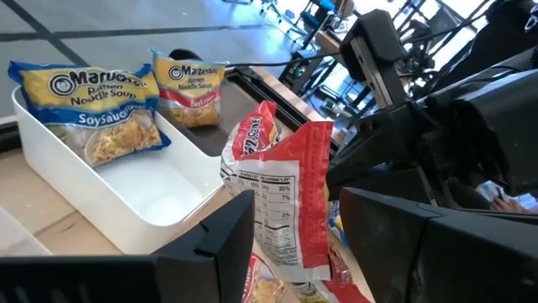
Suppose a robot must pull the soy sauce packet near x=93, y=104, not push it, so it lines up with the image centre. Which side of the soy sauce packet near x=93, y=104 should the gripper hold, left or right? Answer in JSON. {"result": "right"}
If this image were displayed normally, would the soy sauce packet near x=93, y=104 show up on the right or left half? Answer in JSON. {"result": "left"}
